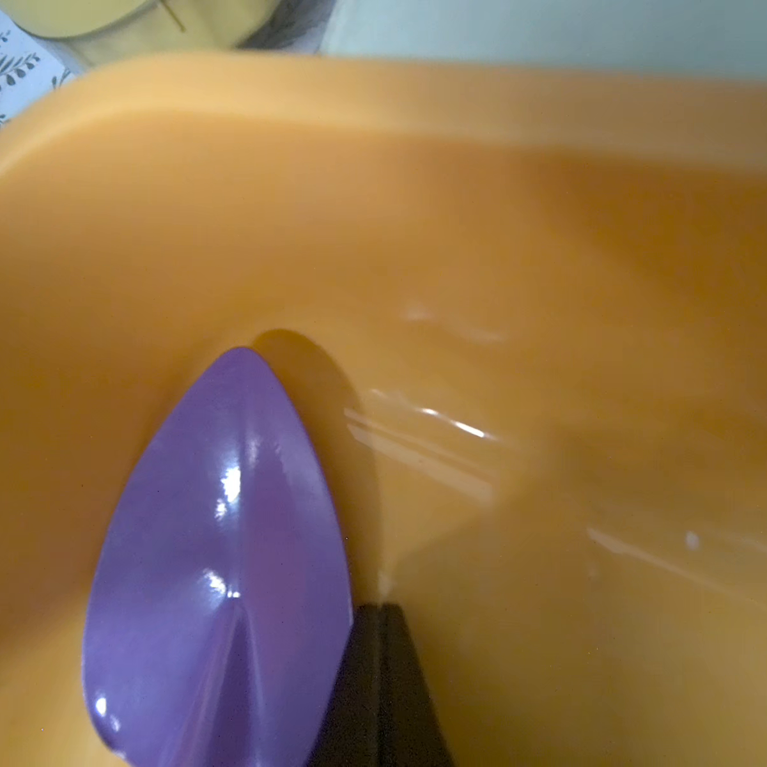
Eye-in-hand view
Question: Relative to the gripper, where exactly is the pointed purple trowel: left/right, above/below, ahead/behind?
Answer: Approximately 41 millimetres to the left, 14 millimetres down and 9 millimetres forward.

